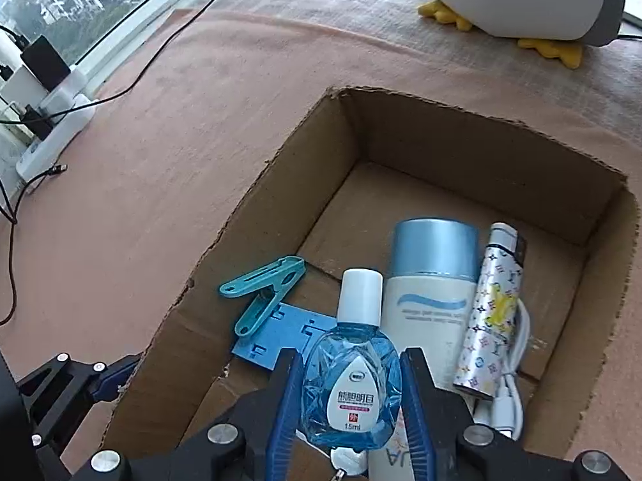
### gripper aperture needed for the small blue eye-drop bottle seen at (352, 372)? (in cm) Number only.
2.6

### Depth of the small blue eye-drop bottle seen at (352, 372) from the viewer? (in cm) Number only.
10.7

